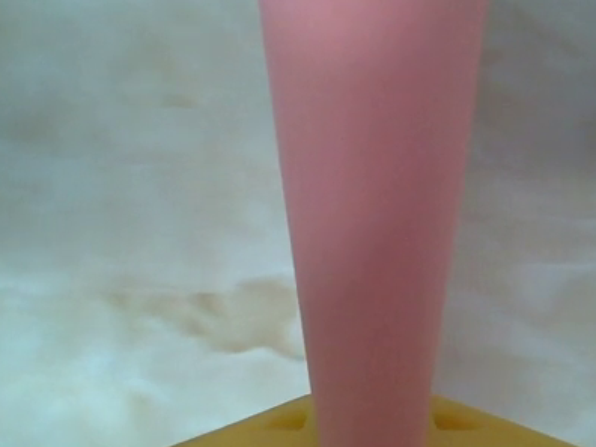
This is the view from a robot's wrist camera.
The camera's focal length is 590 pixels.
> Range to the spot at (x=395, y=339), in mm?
roughly 63 millimeters
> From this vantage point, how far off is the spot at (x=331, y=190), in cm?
roughly 5.8 centimeters
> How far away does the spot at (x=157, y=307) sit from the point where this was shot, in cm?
roughly 22.0 centimeters
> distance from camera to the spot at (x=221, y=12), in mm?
roughly 200 millimeters
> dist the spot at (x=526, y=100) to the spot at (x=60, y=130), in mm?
roughly 168 millimeters
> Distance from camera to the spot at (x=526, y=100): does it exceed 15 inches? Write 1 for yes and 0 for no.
0
